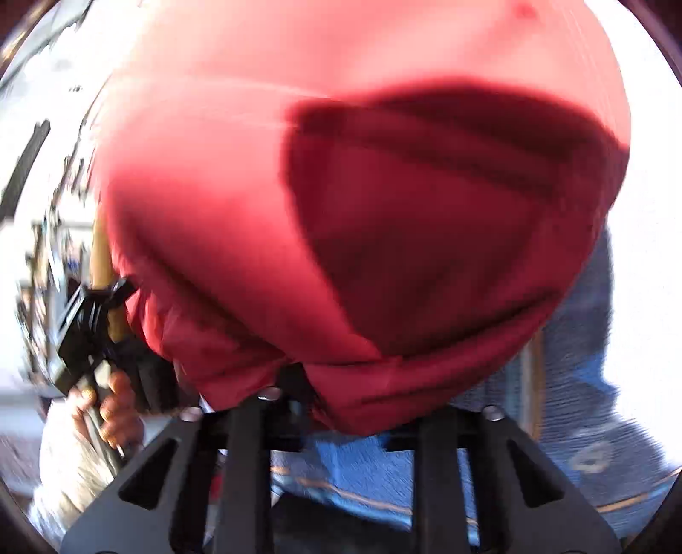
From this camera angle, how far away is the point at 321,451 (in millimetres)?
222

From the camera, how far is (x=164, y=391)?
1.329 ft

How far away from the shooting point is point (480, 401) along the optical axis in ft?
0.476

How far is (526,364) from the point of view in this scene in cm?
13.0

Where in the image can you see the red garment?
(299, 205)

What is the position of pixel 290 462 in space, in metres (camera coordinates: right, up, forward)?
(-0.058, -0.214, 0.247)

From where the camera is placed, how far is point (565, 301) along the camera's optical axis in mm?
116

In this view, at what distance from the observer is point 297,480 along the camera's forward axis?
0.238 m

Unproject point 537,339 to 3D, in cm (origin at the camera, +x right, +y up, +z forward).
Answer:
(12.4, -3.8, 12.8)

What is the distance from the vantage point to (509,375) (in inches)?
5.36

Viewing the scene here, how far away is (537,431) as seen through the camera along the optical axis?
4.52 inches
